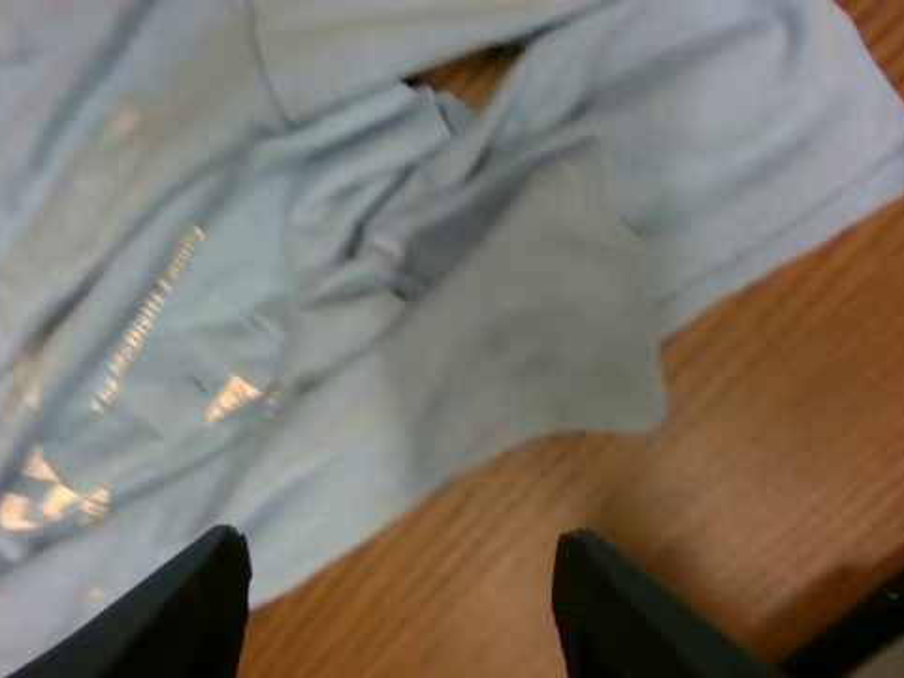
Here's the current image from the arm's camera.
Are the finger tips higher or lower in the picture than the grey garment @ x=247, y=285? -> Lower.
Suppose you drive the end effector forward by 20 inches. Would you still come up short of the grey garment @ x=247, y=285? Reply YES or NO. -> NO.
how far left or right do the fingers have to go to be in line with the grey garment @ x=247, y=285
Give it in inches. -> 2.6 inches left.
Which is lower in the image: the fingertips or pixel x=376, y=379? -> The fingertips.
